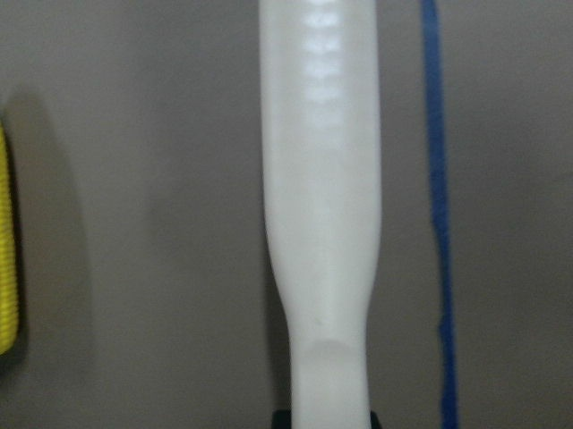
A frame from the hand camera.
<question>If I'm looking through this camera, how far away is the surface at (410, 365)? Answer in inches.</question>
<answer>That's 9.9 in.</answer>
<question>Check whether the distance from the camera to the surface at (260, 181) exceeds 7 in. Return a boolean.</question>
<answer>True</answer>
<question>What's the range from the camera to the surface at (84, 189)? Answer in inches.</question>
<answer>It's 10.8 in away.</answer>
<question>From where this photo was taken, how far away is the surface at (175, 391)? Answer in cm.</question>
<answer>The depth is 27.2 cm.</answer>
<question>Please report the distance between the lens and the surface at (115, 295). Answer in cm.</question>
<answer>About 27.4 cm from the camera.</answer>
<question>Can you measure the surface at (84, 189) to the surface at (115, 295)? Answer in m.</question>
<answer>About 0.073 m.</answer>
